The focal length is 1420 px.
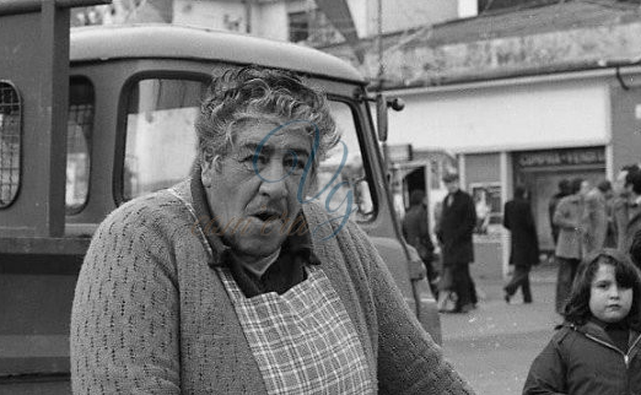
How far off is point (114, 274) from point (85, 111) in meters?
4.01

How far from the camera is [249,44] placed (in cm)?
663

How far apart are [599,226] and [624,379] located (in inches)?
467

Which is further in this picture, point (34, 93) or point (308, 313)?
point (34, 93)

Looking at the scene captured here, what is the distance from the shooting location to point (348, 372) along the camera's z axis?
101 inches

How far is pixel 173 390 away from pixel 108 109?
13.0 ft

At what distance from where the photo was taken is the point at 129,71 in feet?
20.2

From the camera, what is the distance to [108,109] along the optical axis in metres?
6.17

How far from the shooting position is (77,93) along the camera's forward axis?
20.8ft

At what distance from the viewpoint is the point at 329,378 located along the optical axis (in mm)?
2506

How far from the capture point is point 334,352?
2.55m

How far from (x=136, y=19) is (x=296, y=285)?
8.23 metres

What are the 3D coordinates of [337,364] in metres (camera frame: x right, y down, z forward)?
(0.03, 0.30, 2.54)

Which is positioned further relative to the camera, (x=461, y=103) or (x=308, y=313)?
(x=461, y=103)

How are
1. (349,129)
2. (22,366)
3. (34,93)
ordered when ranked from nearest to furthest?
(22,366), (34,93), (349,129)

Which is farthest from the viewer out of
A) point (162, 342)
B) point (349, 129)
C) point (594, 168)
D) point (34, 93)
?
point (594, 168)

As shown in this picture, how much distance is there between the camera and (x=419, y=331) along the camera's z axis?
2.83 m

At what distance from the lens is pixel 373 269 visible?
2.81 meters

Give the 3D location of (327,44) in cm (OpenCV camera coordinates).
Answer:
(17, -394, 3651)

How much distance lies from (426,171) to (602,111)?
365 centimetres

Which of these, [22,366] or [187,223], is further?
[22,366]

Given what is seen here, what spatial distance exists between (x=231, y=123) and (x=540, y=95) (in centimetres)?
2730

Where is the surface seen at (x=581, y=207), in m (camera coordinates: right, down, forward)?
(3.14, 0.12, 17.21)
